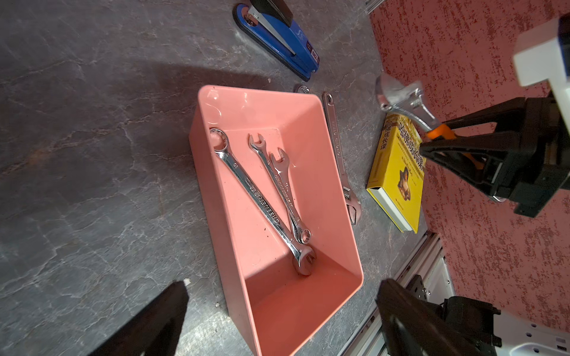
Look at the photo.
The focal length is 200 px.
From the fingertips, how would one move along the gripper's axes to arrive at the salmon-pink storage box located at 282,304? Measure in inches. left: 0.0 inches, then down: 6.1 inches, then forward: 3.5 inches
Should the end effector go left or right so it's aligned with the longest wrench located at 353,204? right
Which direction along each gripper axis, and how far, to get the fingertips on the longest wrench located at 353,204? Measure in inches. right: 5.3 inches, then down: 5.2 inches, then forward: 10.1 inches
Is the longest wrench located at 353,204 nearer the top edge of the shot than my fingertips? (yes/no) yes
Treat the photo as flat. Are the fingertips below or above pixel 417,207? below
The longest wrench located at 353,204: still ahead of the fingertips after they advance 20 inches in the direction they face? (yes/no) no
